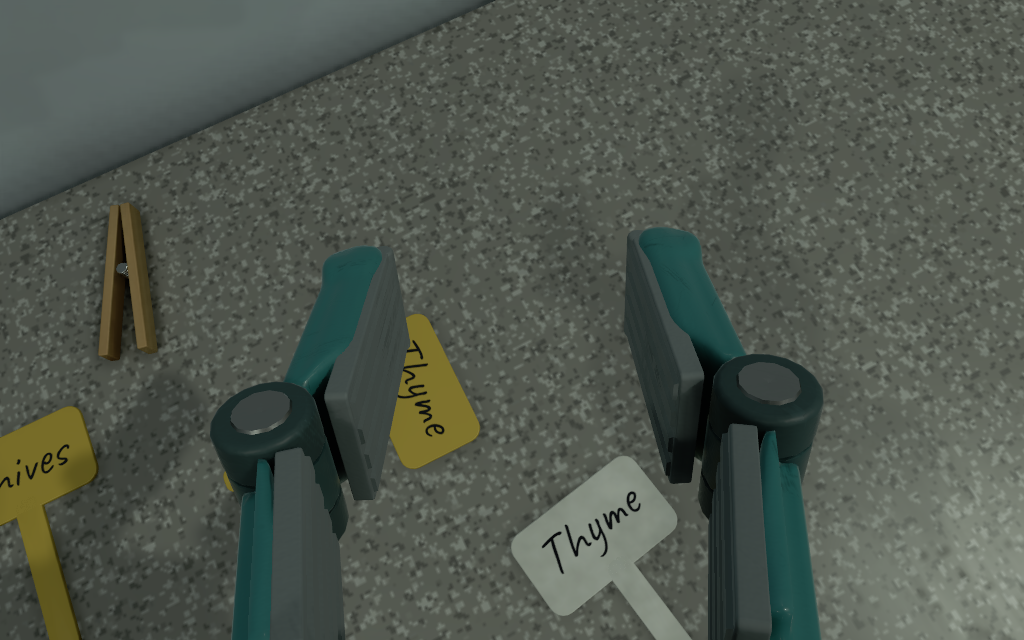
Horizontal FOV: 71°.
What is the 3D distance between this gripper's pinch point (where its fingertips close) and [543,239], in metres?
0.194

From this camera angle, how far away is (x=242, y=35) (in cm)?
31.5

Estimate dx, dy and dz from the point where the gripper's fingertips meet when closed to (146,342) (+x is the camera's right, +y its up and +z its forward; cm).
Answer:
(-15.8, -0.8, 17.3)

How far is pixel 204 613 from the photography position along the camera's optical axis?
284 mm

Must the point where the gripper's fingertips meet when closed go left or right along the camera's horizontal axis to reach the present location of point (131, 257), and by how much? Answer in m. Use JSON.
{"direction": "left", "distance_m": 0.171}

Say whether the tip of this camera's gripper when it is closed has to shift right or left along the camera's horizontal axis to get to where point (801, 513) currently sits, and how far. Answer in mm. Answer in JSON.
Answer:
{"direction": "right", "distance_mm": 37}

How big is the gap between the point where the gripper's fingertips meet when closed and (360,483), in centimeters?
4.1

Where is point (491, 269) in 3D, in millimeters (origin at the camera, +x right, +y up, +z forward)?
(-9, 23, 323)

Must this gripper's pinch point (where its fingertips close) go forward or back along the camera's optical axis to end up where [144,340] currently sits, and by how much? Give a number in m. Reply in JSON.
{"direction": "forward", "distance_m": 0.173}

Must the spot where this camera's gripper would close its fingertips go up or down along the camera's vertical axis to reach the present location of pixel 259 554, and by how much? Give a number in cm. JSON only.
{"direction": "down", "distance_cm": 2.6}

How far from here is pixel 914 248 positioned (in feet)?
1.039

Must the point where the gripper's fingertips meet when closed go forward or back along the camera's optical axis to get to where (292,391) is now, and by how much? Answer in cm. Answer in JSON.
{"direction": "back", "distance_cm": 3.1}

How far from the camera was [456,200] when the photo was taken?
1.095 ft

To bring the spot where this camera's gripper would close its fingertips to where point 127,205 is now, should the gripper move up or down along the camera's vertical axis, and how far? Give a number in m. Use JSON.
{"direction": "up", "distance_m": 0.054}

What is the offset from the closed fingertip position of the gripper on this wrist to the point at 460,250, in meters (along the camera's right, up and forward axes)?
(-0.024, 0.033, 0.190)

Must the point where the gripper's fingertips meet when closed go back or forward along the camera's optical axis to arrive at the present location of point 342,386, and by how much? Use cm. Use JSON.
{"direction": "back", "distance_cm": 2.9}

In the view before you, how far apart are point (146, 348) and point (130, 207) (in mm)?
69

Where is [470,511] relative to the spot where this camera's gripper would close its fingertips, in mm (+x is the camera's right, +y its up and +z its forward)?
(-17, -76, 155)
